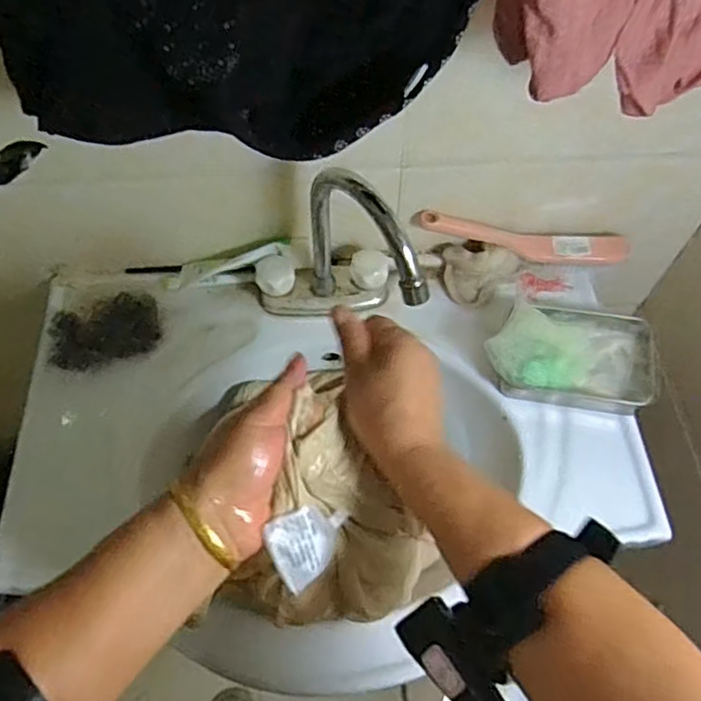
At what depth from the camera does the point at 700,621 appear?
801 millimetres

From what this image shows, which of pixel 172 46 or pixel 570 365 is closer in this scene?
pixel 172 46

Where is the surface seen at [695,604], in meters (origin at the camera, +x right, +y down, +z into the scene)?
(0.429, 0.315, 0.808)

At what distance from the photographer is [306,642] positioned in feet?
1.74

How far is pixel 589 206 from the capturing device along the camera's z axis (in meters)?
0.67

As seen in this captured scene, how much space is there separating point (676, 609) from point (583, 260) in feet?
1.60

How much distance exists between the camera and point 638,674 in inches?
10.79

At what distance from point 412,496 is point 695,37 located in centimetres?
31.4

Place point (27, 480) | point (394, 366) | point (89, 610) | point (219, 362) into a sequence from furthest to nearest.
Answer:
point (219, 362) > point (27, 480) > point (394, 366) > point (89, 610)

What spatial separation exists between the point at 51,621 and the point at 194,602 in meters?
0.07

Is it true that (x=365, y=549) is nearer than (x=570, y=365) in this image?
Yes

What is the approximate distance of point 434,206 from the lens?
0.66 metres

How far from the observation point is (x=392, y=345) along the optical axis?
0.41m

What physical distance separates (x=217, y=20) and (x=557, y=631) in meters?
0.35

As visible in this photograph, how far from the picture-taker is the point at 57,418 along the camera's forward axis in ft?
2.14

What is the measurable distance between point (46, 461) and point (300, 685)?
0.32m

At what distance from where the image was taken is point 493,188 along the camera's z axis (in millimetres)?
646

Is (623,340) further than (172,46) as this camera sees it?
Yes

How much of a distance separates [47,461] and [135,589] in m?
0.36

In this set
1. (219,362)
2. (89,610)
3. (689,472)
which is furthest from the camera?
(689,472)

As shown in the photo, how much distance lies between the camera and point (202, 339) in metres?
0.70

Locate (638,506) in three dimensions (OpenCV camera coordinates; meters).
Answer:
(0.263, 0.142, 0.590)

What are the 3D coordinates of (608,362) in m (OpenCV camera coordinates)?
(0.264, 0.012, 0.654)
